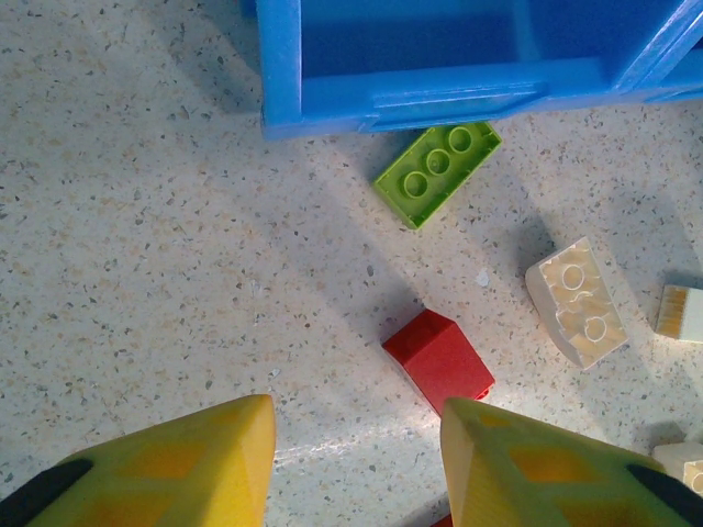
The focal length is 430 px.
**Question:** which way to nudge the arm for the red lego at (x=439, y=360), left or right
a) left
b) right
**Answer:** b

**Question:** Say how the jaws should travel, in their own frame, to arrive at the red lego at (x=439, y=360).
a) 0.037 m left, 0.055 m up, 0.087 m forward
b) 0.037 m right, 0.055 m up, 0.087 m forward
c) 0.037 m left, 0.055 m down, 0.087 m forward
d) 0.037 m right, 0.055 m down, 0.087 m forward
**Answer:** d

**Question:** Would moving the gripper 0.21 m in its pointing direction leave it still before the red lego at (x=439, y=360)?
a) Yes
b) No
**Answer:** b

